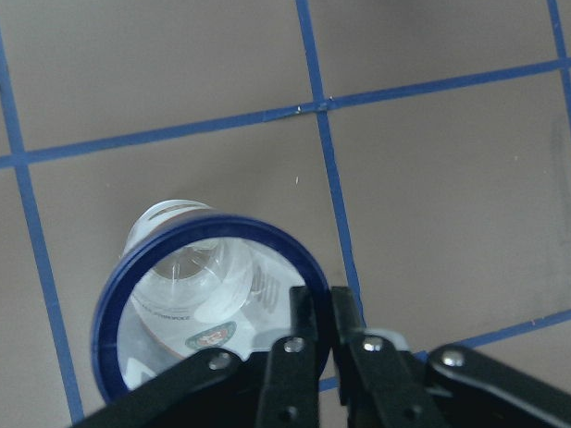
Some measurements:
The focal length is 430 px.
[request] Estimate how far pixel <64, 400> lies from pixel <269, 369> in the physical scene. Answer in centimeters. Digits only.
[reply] 31.5
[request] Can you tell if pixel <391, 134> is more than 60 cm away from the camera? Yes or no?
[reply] no
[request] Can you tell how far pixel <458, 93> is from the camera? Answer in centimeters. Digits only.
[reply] 39.1
